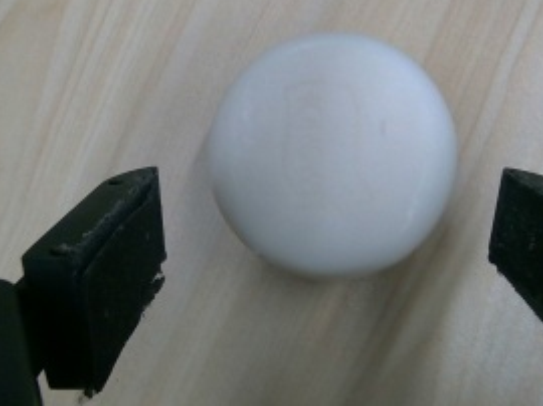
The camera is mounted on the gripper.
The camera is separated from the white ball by 0.106 m.
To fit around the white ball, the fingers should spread 0.061 m.
